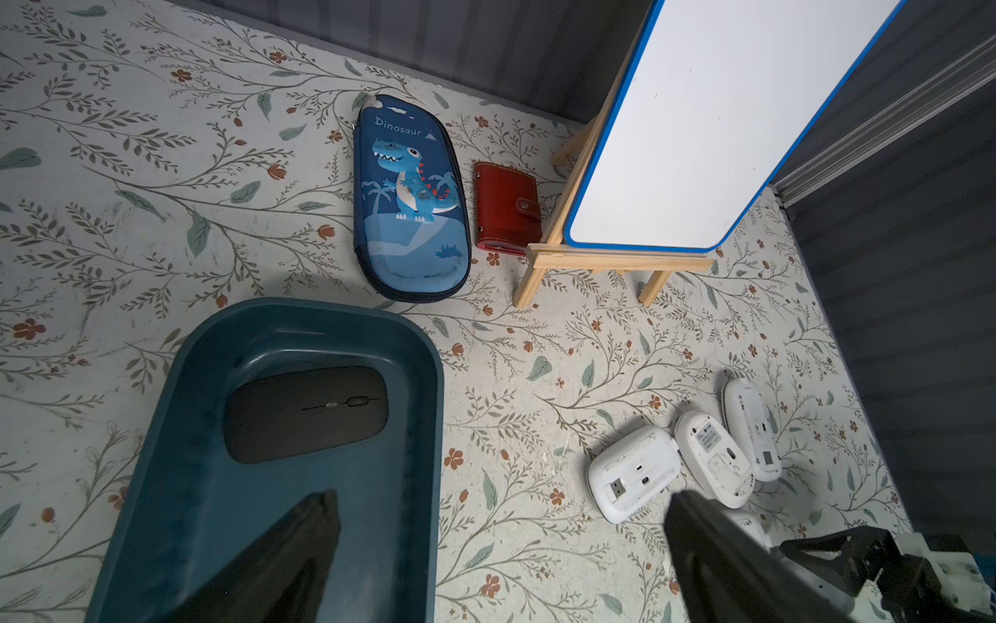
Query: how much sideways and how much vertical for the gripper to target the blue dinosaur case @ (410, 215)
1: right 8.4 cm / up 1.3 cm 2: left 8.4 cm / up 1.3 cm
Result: 2: left 8.4 cm / up 1.3 cm
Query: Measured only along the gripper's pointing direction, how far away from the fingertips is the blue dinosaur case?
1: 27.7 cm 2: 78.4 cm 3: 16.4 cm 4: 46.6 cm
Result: 1: 27.7 cm
